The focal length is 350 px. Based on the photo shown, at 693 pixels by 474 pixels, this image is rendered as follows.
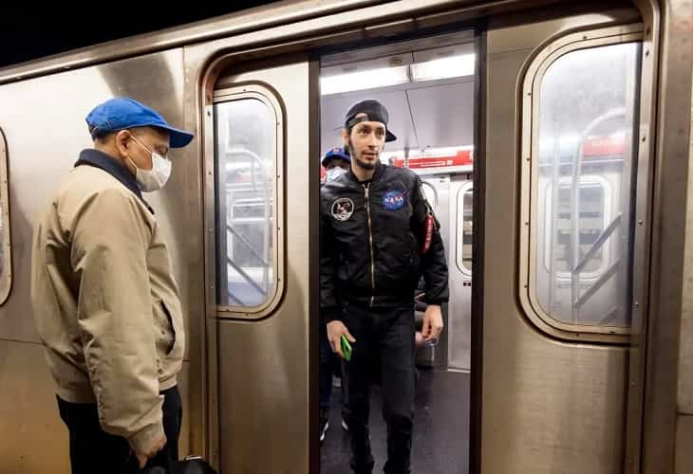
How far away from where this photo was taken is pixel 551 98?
1316 millimetres

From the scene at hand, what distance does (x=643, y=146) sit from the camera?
120 cm

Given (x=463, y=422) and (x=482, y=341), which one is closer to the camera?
(x=482, y=341)

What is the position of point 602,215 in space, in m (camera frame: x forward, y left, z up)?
(1.29, -0.93, 0.08)

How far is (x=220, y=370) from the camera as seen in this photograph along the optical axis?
5.79ft

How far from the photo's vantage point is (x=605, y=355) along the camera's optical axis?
1.27m

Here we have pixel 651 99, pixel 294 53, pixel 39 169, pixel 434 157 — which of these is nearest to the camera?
pixel 651 99

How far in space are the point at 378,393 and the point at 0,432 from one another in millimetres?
2765

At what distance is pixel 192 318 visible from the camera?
1.70 m

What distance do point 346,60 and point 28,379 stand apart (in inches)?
104

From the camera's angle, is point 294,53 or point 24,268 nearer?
point 294,53

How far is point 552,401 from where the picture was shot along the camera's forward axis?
1332mm

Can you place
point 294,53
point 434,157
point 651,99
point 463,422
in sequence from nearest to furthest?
point 651,99, point 294,53, point 463,422, point 434,157

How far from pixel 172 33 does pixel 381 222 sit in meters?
1.34

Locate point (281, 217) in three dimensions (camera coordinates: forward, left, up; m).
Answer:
(1.64, 0.30, 0.09)

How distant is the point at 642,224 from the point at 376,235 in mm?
1060

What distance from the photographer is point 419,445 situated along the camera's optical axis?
249cm

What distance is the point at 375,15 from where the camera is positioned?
138cm

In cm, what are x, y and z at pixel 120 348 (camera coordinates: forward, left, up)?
(99, 63, -31)

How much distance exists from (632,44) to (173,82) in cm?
187

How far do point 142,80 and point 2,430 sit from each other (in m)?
2.23

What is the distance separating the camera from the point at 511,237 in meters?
1.35

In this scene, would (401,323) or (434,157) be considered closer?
(401,323)
